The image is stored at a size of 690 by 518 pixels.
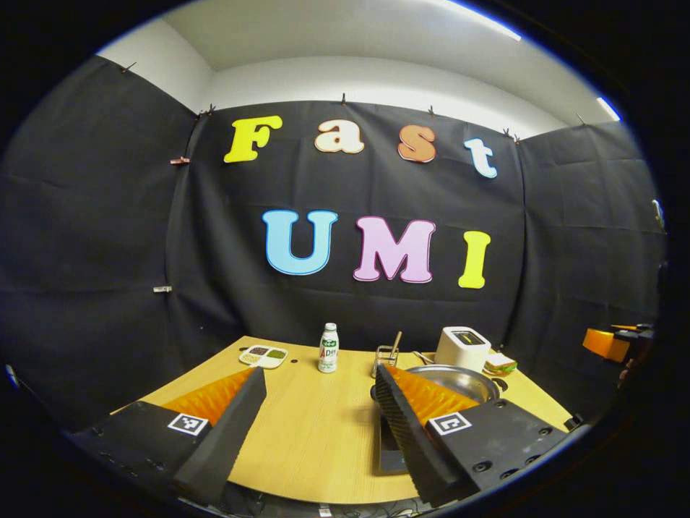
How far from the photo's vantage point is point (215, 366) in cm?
62.3

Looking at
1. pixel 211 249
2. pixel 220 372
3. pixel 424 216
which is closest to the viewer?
pixel 220 372

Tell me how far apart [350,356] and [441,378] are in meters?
0.43

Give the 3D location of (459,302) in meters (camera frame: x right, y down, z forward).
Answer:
(0.562, 0.233, 1.006)

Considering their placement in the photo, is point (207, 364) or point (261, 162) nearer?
point (207, 364)

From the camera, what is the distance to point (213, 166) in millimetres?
925

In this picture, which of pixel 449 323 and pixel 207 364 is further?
pixel 449 323

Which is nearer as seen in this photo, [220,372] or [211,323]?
[220,372]

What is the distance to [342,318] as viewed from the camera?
97.4 cm

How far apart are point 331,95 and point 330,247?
1006 millimetres

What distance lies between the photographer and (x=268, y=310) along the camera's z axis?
956mm

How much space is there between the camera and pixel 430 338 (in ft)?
3.22

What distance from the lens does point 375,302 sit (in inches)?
38.94

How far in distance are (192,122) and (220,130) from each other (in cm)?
19.2

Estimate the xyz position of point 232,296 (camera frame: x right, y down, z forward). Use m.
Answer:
(-0.495, 0.191, 0.923)

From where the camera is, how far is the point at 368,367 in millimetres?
769

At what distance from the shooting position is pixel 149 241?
73.0 centimetres

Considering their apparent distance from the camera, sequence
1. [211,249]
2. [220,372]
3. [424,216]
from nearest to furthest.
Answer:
[220,372], [211,249], [424,216]

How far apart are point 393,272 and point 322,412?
0.70 metres

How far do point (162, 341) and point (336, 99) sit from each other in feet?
5.54

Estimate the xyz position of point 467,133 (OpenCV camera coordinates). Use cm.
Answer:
(78.3, -86.4, 107.3)

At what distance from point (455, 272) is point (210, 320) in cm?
118.6

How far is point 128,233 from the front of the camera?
0.61 metres
